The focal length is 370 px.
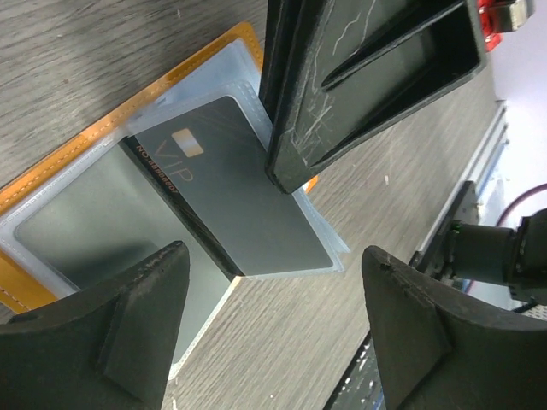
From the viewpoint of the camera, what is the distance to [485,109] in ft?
1.675

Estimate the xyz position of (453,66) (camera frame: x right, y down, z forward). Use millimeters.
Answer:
(62, -48, 126)

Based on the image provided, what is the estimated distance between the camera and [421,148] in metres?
0.365

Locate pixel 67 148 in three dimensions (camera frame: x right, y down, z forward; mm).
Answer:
(-76, -21, 137)

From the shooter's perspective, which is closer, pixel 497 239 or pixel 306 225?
pixel 306 225

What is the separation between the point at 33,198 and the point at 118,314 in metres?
0.066

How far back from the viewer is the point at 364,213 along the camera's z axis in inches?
11.57

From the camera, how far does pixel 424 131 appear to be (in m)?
0.367

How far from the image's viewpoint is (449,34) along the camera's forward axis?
12.0 cm

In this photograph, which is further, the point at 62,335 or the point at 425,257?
the point at 425,257

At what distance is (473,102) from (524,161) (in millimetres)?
229

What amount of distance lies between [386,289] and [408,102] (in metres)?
0.064

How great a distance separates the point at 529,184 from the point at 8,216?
745 millimetres

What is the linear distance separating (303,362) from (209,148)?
0.585ft

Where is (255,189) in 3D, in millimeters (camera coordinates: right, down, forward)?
(-7, -6, 138)

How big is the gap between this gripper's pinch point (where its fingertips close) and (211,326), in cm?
6.9

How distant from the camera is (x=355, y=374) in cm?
30.0

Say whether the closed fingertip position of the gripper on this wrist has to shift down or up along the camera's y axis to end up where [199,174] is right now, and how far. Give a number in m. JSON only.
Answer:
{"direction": "up", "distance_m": 0.031}

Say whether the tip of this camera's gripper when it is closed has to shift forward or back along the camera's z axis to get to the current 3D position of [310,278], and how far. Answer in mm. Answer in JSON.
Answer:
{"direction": "forward", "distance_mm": 100}

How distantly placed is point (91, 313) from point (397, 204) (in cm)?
29.9

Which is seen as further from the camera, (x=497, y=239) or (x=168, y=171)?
(x=497, y=239)

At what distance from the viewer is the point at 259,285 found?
0.215 m

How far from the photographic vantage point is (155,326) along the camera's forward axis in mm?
109

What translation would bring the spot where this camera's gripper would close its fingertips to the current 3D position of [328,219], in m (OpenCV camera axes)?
(0.039, -0.008, 0.111)

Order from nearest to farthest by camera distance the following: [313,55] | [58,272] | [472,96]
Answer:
[313,55], [58,272], [472,96]

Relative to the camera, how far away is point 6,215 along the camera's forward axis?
0.396 feet

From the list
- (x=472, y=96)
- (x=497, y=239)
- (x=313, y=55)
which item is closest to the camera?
(x=313, y=55)
